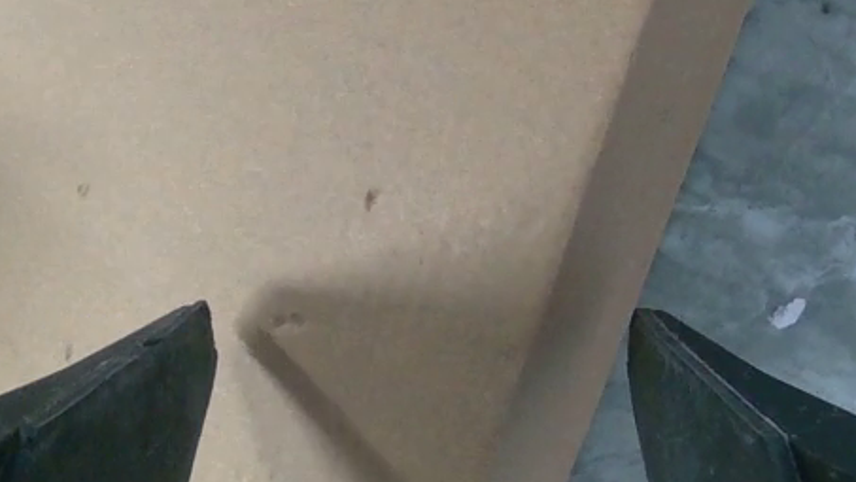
Please say whether the box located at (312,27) lies to the right of the robot's hand.
A) Yes B) No
B
Along the approach axis only, how far from the fingertips to the box?
A) 0.022 m B) 0.040 m
B
